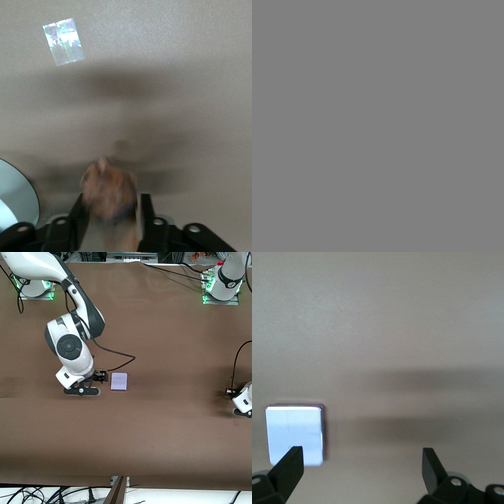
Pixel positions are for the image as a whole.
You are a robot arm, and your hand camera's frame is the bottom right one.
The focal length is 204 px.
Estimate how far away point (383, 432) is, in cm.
29.0
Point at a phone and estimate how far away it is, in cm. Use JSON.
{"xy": [294, 433], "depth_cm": 27.4}
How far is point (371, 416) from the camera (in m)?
0.287
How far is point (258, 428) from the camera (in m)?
0.290
